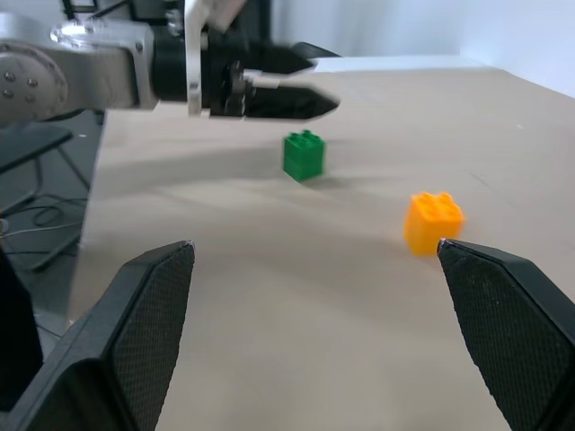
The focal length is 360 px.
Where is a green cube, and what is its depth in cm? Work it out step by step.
Pixel: (304, 148)
Opposite edges: (302, 181), (305, 130)
Size in pixels = √((305 - 302)² + (181 - 130)²) = 51 px
Real size ≈ 4.8 cm
Depth = focal length × real size / size in pixels = 360 × 4.8 / 51 = 33.9 cm
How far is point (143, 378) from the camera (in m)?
0.065
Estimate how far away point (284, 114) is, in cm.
30.6
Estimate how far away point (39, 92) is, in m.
0.231
